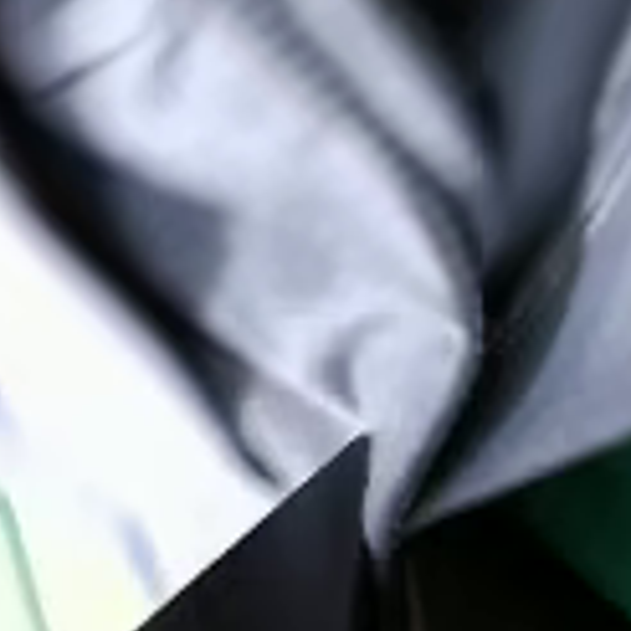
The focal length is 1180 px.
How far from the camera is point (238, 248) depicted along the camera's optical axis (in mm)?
207

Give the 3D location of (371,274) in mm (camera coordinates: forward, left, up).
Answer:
(187, -9, 7)

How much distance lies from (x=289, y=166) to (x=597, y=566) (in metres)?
0.078

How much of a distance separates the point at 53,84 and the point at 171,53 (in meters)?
0.035

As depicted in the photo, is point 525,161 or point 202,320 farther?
point 202,320

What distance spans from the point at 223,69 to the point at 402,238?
0.041 meters

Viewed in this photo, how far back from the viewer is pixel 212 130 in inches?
7.76

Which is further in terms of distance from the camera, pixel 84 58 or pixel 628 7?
pixel 84 58

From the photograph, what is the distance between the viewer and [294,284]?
0.201 m

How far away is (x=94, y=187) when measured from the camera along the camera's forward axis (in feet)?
0.737

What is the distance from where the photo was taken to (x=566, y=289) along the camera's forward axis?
0.528ft

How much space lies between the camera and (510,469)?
0.168m

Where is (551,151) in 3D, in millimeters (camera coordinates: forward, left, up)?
(158, -32, 22)

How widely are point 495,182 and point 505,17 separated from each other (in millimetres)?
24

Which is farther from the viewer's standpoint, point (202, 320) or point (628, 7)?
point (202, 320)

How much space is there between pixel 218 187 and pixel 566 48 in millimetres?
73

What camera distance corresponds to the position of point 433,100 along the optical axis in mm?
166

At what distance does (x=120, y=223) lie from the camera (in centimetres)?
22.4

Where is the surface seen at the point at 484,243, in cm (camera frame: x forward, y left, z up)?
(17.0, -2.5, 1.0)

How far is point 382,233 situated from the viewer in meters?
0.182

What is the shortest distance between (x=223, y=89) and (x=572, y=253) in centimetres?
6.6
